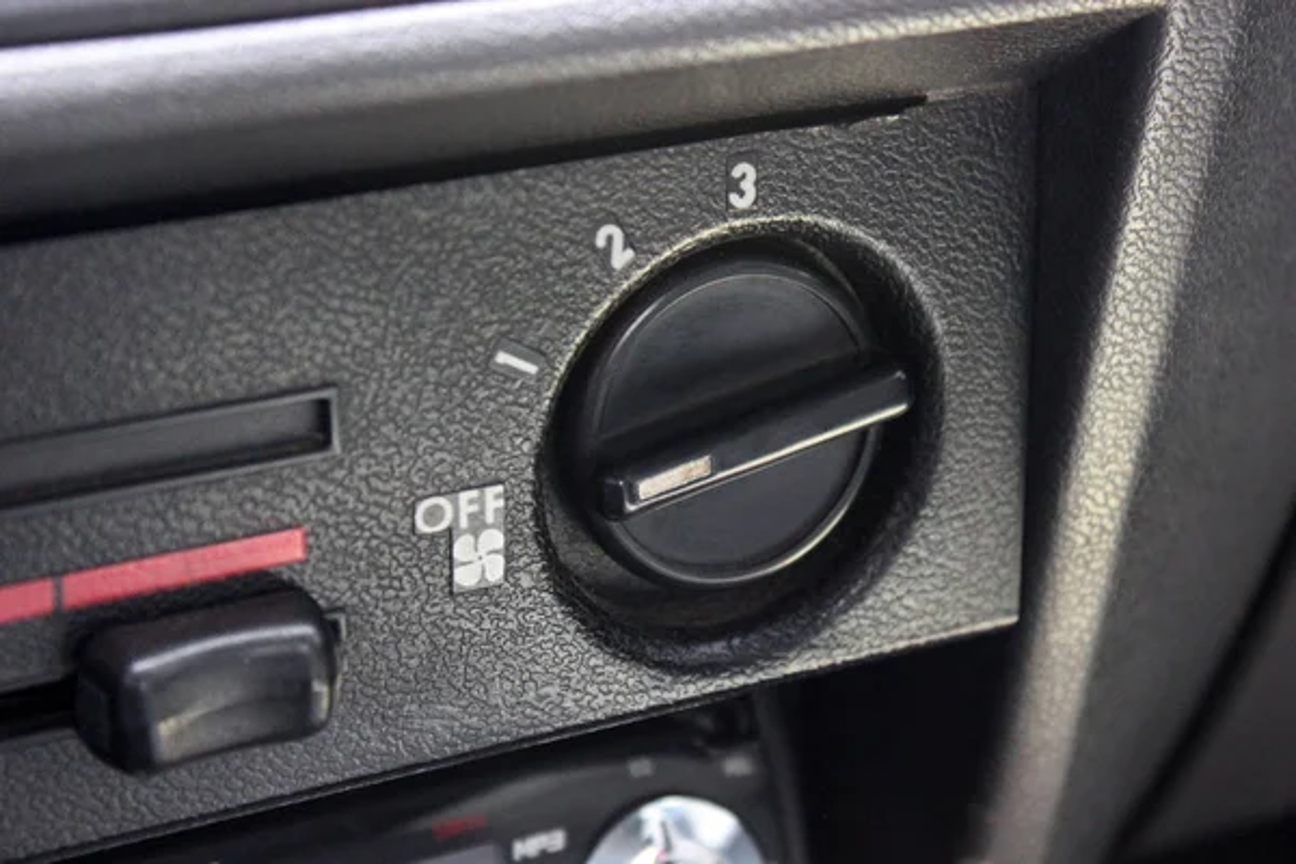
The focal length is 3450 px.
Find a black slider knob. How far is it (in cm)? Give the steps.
Position in the image: (206, 681)
Endpoints: (76, 711), (335, 651)
Size in pixels = sqrt((335 - 76)^2 + (711 - 651)^2) = 266 px
Actual size ≈ 2.8 cm
Distance from the camera = focal length * actual size / size in pixels = 3450 * 2.8 / 266 = 36.3 cm
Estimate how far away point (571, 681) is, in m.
0.395
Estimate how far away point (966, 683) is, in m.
0.437
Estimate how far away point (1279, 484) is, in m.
0.433
